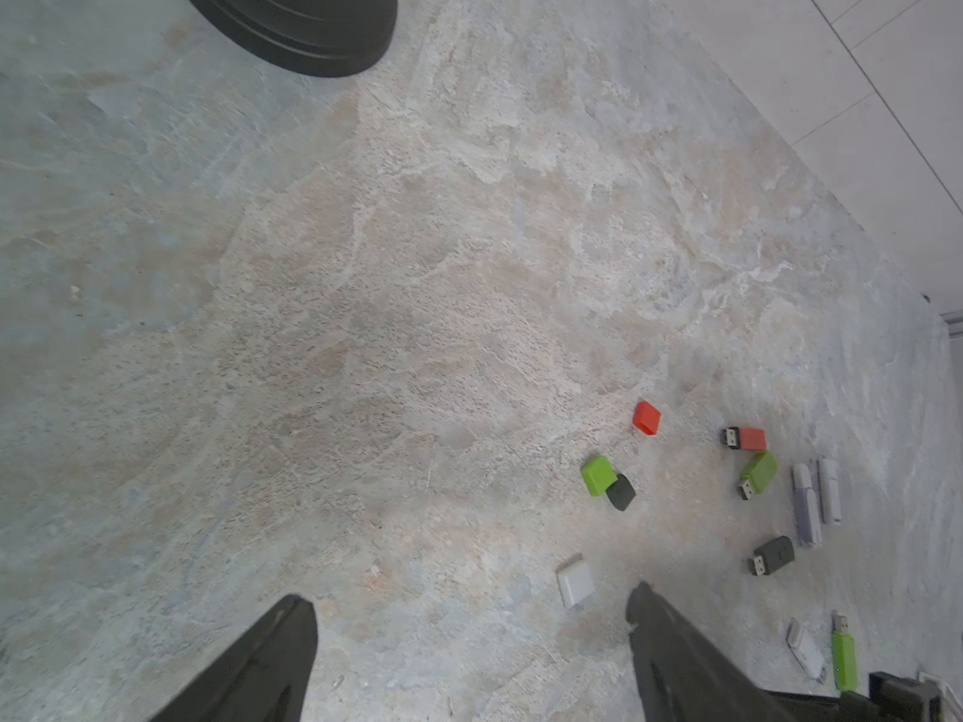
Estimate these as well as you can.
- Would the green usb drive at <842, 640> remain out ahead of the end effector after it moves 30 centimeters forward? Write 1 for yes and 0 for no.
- 0
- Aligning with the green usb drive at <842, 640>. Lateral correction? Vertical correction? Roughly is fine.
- right by 31 centimeters / down by 25 centimeters
